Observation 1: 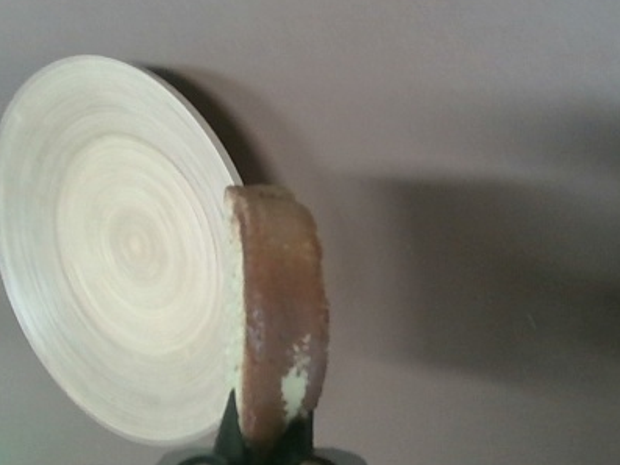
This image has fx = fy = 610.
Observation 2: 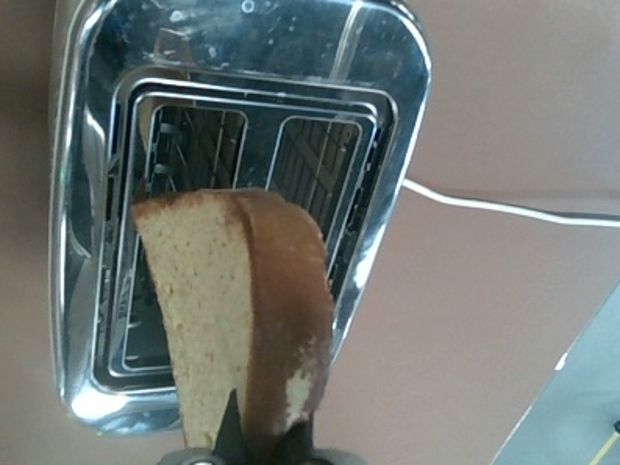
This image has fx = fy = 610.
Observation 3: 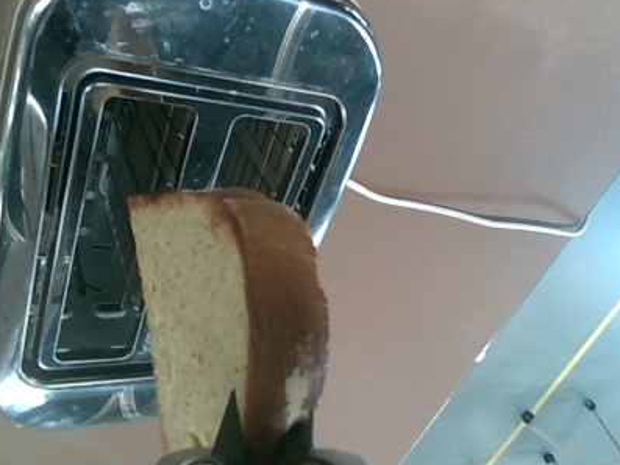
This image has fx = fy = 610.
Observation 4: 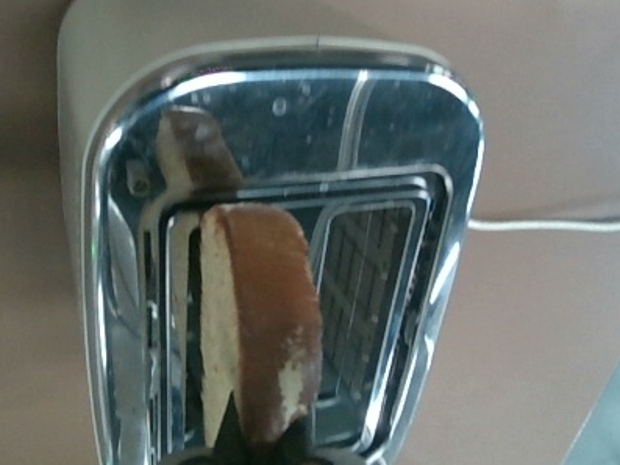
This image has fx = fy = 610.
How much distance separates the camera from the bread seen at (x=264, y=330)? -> 129 mm
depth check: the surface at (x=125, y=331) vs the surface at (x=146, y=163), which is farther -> the surface at (x=125, y=331)
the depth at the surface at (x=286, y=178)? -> 206 mm
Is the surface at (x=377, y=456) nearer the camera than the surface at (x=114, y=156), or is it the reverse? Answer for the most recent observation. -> the surface at (x=114, y=156)
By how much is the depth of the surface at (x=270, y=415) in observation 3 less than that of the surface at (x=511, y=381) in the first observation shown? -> 228 mm
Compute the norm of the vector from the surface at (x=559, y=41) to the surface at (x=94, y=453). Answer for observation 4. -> 493 mm
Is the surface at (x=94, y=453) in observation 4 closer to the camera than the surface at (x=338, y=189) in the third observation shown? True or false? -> false
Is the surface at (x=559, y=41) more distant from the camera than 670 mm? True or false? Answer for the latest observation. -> false
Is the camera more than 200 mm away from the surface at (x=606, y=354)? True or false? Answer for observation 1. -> true
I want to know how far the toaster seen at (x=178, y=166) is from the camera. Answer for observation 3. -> 254 mm
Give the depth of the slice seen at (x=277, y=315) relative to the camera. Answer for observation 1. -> 127 mm
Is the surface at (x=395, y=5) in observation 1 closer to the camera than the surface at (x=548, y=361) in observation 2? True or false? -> true
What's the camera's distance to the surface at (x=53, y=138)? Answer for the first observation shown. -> 487 mm
